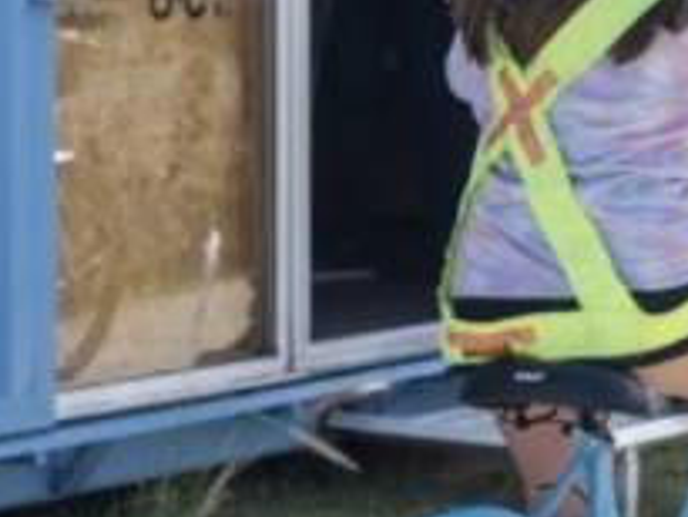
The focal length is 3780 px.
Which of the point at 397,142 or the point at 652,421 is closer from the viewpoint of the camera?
the point at 652,421

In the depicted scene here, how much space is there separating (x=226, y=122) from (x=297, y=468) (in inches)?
41.4

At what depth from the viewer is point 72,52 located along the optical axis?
8520 millimetres

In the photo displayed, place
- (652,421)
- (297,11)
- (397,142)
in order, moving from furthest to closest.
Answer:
1. (397,142)
2. (297,11)
3. (652,421)

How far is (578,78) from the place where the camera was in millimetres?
5487

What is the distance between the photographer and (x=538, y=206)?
550cm

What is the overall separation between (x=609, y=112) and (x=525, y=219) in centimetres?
20

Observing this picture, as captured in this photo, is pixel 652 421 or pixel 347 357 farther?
pixel 347 357

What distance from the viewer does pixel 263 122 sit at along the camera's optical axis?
909cm

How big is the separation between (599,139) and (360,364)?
3.91 meters

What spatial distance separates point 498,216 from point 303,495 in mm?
3889

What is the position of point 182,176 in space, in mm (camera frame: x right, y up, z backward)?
(-379, 193, -8907)

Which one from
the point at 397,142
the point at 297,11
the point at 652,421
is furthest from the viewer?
the point at 397,142

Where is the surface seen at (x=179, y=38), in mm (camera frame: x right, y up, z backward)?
(-383, 513, -8837)

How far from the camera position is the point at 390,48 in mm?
10853

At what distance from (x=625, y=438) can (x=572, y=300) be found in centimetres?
27

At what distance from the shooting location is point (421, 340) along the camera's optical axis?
9.66 meters

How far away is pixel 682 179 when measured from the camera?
5.54 m

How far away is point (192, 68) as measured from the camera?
8890mm

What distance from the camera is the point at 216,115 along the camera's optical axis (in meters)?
9.00

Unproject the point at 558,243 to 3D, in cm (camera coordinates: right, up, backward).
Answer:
(31, 2, -549)

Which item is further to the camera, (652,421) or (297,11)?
(297,11)

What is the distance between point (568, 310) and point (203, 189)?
11.7 ft
